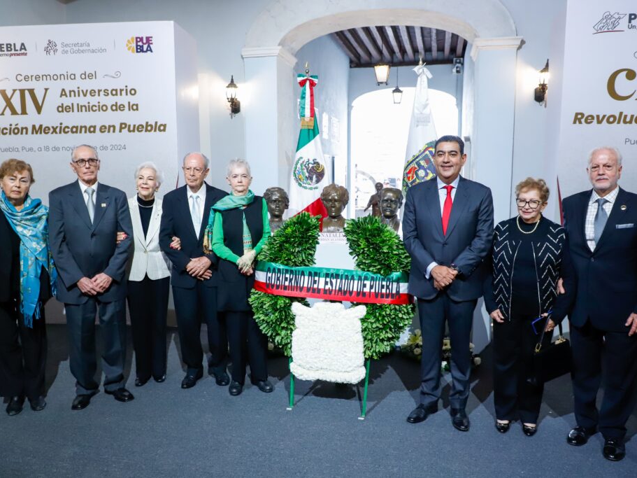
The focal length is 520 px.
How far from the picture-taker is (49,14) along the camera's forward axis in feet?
19.0

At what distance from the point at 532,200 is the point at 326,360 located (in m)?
1.46

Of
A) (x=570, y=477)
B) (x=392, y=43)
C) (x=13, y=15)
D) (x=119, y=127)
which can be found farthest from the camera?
(x=392, y=43)

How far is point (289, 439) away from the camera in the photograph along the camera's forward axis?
2.89 meters

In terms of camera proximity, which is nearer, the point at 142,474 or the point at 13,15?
the point at 142,474

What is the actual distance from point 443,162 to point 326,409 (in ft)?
5.48

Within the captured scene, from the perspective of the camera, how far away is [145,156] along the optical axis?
4657 mm

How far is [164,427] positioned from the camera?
304 centimetres

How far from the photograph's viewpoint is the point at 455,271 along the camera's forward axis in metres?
2.81

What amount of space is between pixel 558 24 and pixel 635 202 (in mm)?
2628

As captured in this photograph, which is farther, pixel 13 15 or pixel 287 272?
pixel 13 15

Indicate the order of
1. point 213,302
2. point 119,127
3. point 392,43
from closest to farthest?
point 213,302 < point 119,127 < point 392,43

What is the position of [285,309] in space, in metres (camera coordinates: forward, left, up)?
(3.22, 0.20, -0.44)

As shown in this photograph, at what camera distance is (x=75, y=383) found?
357cm

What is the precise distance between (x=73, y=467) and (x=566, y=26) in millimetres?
4449

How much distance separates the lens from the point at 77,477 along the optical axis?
2535 mm

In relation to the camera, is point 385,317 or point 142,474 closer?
point 142,474

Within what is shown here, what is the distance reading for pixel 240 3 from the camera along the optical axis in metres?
5.56

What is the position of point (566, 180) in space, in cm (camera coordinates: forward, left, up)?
(416, -199, 47)

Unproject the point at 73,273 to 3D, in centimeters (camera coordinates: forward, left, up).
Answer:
(318, 148, -21)

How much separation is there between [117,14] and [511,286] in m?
5.26

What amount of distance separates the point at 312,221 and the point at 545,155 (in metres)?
2.85

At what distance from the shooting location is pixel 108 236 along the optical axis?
3.28m
